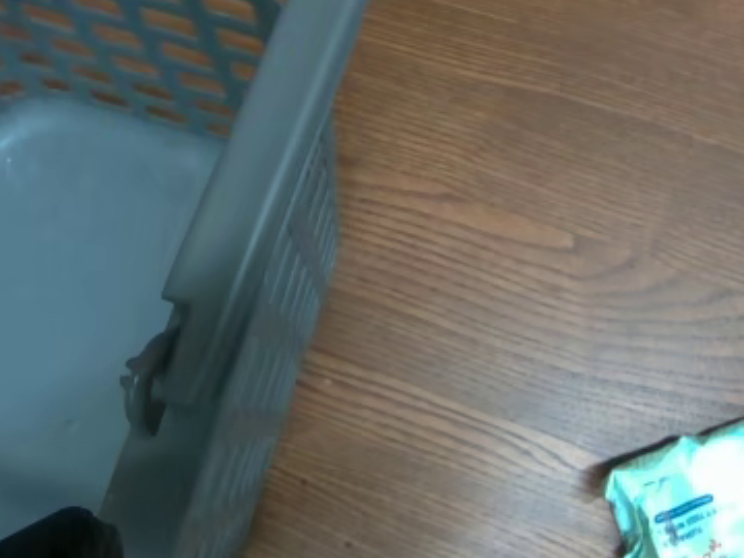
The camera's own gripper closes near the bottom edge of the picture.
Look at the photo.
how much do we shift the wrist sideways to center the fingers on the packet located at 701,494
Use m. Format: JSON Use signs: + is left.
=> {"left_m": -0.149}
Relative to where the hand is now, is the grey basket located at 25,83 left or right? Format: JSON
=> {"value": "left"}
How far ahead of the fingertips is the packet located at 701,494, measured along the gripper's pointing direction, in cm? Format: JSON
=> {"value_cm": 21.5}
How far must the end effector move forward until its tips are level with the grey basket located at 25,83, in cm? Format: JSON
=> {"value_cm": 33.0}
